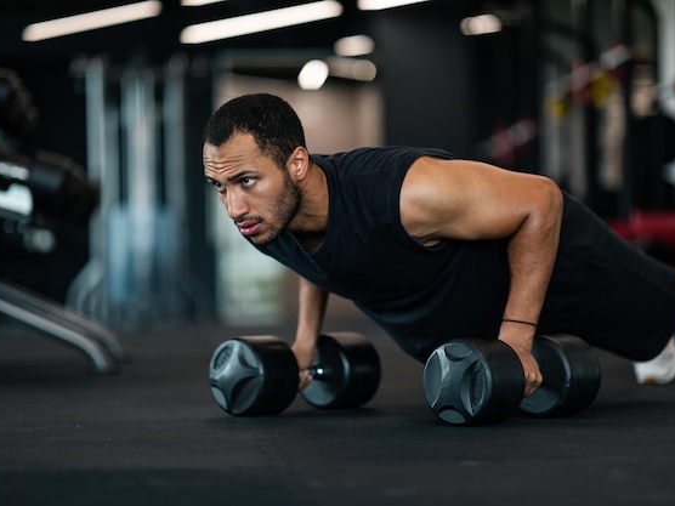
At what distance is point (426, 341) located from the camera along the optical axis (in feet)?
7.84

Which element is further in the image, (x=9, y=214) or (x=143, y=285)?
(x=143, y=285)

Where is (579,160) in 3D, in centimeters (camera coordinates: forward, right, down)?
(1109, 237, -90)

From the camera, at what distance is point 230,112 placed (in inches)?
80.7

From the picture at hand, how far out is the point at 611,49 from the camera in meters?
6.61

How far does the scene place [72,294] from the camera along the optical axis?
812 cm

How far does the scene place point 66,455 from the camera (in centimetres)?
178

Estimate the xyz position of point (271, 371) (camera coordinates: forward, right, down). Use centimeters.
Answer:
(228, -13, 24)

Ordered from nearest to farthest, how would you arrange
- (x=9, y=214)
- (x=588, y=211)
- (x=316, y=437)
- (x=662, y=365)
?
(x=316, y=437), (x=588, y=211), (x=662, y=365), (x=9, y=214)

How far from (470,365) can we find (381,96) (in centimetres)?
601

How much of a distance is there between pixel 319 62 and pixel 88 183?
522 cm

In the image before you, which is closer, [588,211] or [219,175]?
[219,175]

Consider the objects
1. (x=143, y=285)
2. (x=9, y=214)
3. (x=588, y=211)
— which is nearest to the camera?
(x=588, y=211)

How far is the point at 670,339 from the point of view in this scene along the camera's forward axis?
9.04ft

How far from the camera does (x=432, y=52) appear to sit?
7854mm

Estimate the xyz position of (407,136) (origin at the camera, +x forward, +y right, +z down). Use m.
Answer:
(7.81, 0.48, -0.80)

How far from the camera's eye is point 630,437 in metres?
1.88

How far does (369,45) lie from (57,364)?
4.55m

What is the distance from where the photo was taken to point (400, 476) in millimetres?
1523

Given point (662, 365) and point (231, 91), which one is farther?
point (231, 91)

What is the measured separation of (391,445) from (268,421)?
48 centimetres

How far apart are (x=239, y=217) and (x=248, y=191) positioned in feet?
0.17

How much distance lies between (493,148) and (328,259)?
814cm
